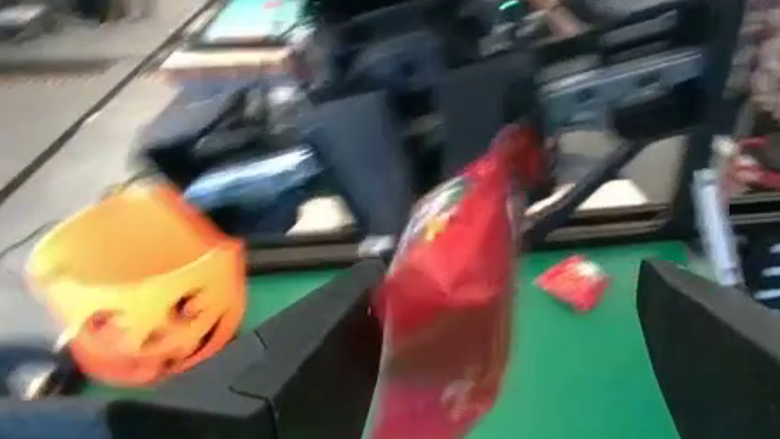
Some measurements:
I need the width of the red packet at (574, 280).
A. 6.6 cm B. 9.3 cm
A. 6.6 cm
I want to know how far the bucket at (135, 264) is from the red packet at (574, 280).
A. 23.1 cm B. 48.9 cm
B. 48.9 cm
